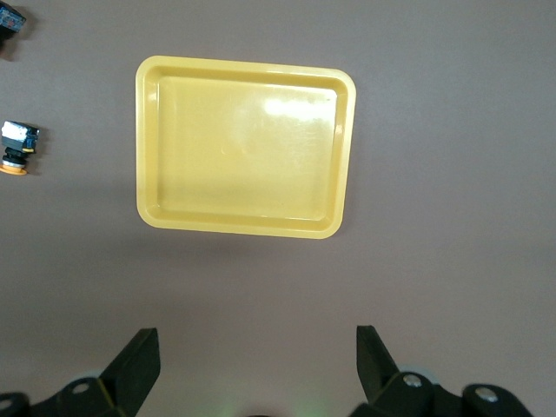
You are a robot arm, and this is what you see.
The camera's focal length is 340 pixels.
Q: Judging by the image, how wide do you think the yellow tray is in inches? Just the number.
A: 13.0
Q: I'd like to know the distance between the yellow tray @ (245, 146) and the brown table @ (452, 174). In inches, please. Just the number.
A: 13.4
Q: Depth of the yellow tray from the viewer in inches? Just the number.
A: 21.4
